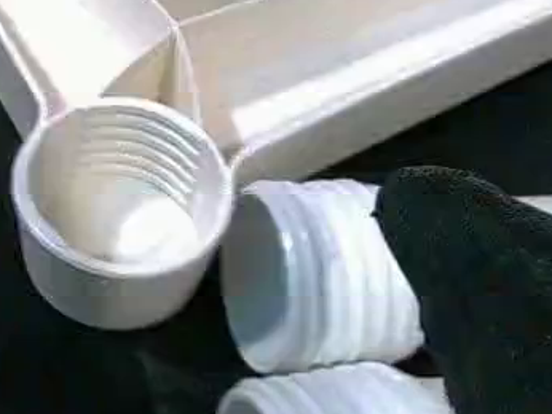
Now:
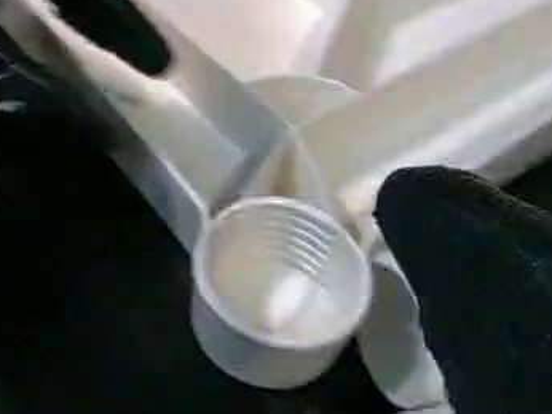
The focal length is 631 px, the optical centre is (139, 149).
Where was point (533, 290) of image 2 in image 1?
on the gripper
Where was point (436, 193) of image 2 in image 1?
on the gripper
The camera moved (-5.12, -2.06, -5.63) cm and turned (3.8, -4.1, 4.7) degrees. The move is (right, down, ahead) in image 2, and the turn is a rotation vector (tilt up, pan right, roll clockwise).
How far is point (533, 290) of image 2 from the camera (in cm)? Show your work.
In image 1: it moves with the camera, so can't triangulate
Depth by eye ~ 6.7 cm
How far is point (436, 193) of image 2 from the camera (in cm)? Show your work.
In image 1: it moves with the camera, so can't triangulate
Depth by eye ~ 8.5 cm
